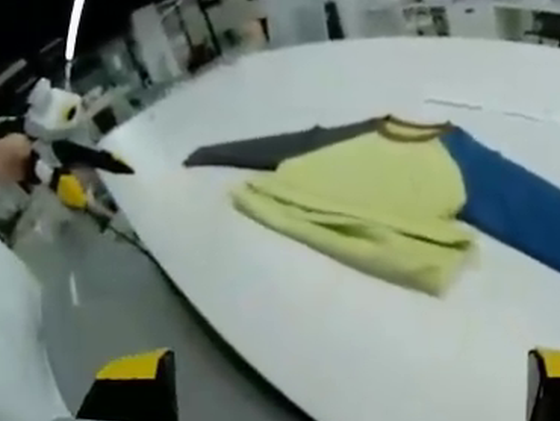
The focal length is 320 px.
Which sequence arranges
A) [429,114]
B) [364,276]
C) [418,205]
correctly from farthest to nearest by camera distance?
[429,114] → [418,205] → [364,276]

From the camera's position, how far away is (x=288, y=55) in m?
1.45

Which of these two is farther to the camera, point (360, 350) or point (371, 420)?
point (360, 350)

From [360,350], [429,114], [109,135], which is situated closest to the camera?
[360,350]

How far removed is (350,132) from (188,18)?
6136 millimetres

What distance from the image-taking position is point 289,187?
49.9 cm

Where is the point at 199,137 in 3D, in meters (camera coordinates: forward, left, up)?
(0.885, 0.236, 0.206)

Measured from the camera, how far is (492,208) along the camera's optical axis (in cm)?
31.5

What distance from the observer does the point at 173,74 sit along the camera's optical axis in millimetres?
5598

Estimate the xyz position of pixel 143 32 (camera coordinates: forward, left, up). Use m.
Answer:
(4.933, 2.714, 3.204)

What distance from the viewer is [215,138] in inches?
32.25

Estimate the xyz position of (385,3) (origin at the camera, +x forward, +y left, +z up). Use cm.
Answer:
(228.9, -81.9, 182.9)

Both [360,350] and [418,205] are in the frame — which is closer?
[360,350]

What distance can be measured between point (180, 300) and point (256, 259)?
0.12 meters

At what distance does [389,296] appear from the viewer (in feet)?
0.96

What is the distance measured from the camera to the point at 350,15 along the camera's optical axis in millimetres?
2561

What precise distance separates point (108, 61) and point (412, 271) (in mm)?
6205

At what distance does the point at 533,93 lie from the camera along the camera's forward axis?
0.48m

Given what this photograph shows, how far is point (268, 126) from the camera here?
747mm

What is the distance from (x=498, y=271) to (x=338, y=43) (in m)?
1.38

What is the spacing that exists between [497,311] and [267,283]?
0.25 m

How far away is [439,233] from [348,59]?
0.92 m

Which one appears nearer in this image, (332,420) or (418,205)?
(332,420)
